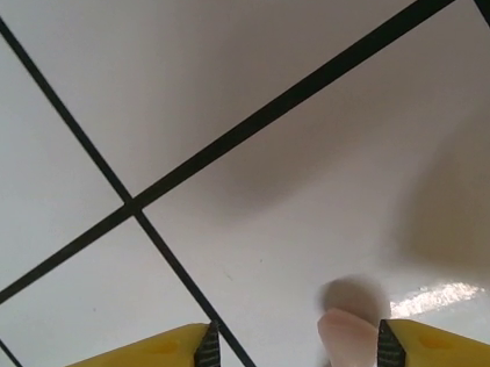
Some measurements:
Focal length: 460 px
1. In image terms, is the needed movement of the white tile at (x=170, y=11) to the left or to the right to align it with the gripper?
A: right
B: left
A
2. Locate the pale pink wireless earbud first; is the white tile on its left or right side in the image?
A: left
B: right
A
